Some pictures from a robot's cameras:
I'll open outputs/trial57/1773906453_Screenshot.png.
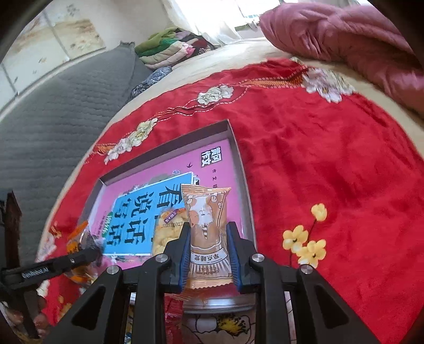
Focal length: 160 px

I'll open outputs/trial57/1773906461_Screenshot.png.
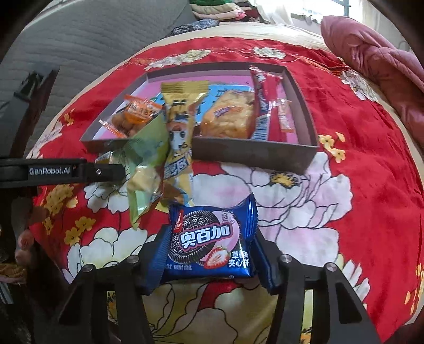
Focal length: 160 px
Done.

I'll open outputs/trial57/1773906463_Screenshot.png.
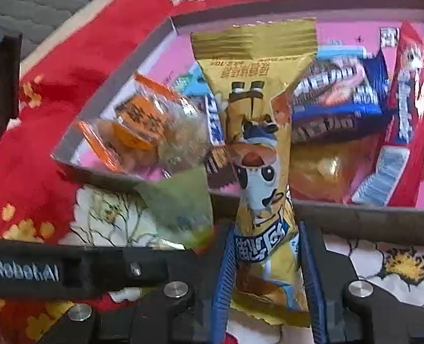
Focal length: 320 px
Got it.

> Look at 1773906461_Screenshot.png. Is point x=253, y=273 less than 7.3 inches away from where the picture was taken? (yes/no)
Yes.
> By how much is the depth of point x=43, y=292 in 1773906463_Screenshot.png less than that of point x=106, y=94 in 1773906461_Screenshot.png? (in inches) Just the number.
8.7
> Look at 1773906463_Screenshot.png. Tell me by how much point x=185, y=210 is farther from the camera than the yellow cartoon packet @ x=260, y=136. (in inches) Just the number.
3.3
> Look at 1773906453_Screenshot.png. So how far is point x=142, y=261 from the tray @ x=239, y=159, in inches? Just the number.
6.2
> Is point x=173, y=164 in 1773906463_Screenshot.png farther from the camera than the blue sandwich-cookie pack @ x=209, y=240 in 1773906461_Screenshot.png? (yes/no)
Yes.
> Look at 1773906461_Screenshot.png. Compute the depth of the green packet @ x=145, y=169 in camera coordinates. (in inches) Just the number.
5.4
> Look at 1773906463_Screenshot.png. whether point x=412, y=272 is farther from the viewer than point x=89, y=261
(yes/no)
Yes.
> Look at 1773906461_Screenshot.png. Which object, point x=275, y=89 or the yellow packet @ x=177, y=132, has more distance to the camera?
point x=275, y=89
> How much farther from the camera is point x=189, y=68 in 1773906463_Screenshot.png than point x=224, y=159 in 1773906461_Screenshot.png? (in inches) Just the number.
6.3
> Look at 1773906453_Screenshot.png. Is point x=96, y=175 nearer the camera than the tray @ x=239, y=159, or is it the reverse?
tray @ x=239, y=159
